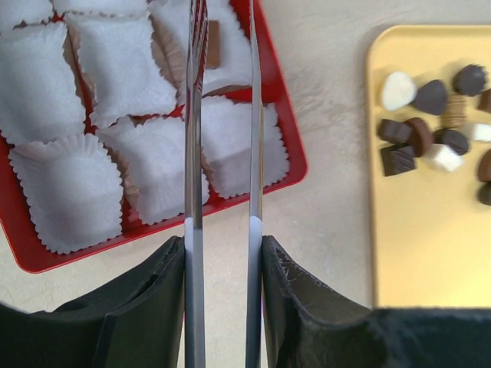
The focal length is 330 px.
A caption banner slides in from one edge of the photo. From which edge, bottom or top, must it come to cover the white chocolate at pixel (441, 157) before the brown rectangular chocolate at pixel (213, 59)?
Bottom
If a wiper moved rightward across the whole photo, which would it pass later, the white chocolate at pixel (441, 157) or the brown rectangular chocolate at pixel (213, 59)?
The white chocolate
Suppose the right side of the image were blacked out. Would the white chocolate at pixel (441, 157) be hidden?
Yes
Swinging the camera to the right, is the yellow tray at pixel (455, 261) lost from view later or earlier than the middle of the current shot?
Later
